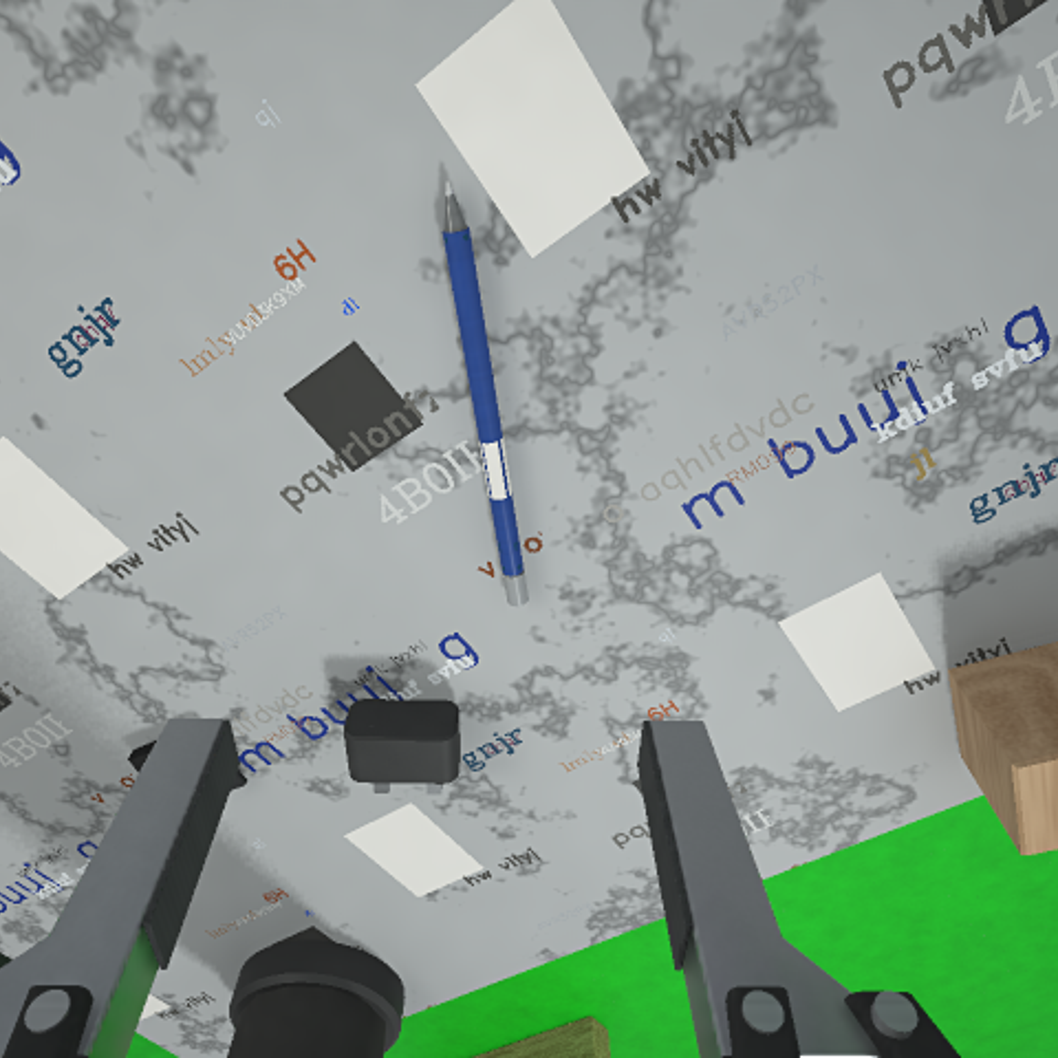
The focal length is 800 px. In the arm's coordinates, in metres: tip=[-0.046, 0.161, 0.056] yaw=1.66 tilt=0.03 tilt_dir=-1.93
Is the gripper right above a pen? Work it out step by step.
Pen: at (483, 395)
Spot straight below the gripper: (479, 418)
Gap right in the picture ~ 0.002 m
Gap up in the picture ~ 0.008 m
Picture right, in the arm's axes = (cos(yaw), sin(yaw)) = (cos(1.66), sin(1.66)) = (-0.089, 0.996)
Picture up, in the arm's axes = (-sin(yaw), cos(yaw)) = (-0.996, -0.089)
Move = gap right * picture right + gap up * picture up = 0.002 * (-0.089, 0.996) + 0.008 * (-0.996, -0.089) = (-0.008, 0.001) m
Target = tip + move = (-0.046, 0.161) + (-0.008, 0.001) = (-0.054, 0.162) m
Length of the move = sqrt((-0.008)**2 + 0.001**2) = 0.008 m
Lined up (within 0.02 m)? 0.008 < 0.02, so yes
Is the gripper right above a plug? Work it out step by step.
Plug: at (404, 743)
Spot straight below the gripper: (479, 418)
Gap right in the picture ~ -0.029 m
Gap up in the picture ~ -0.128 m
Picture right, in the arm's axes = (cos(yaw), sin(yaw)) = (cos(1.66), sin(1.66)) = (-0.089, 0.996)
Picture up, in the arm's axes = (-sin(yaw), cos(yaw)) = (-0.996, -0.089)
Move = gap right * picture right + gap up * picture up = -0.029 * (-0.089, 0.996) + (-0.128) * (-0.996, -0.089) = (0.130, -0.017) m
Target = tip + move = (-0.046, 0.161) + (0.130, -0.017) = (0.084, 0.144) m
Length of the move = sqrt(0.130**2 + (-0.017)**2) = 0.131 m
Lined up (within 0.02 m)? 0.131 >= 0.02, so no
